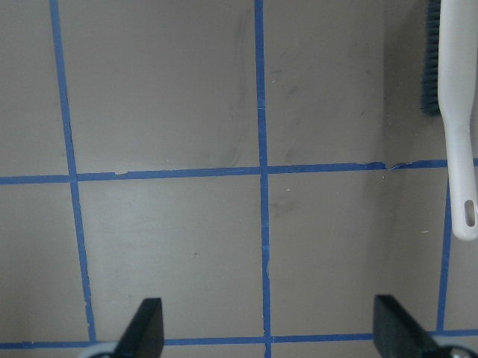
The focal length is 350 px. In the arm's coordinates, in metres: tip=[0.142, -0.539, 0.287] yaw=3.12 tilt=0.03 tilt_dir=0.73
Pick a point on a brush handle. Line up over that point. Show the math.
Brush handle: at (458, 14)
Where the gripper would land: (255, 198)
Offset right in the picture ≈ 0.211 m
Offset up in the picture ≈ 0.201 m
Picture right, in the arm's axes = (cos(yaw), sin(yaw)) = (cos(3.12), sin(3.12)) = (-1.000, 0.022)
Picture up, in the arm's axes = (-sin(yaw), cos(yaw)) = (-0.022, -1.000)
Move = offset right × picture right + offset up × picture up = 0.211 × (-1.000, 0.022) + 0.201 × (-0.022, -1.000) = (-0.215, -0.196) m
Target = tip + move = (0.142, -0.539) + (-0.215, -0.196) = (-0.073, -0.735) m
Length of the move = √((-0.215)² + (-0.196)²) = 0.291 m
Lined up already (within 0.02 m)? 0.291 ≥ 0.02, so no
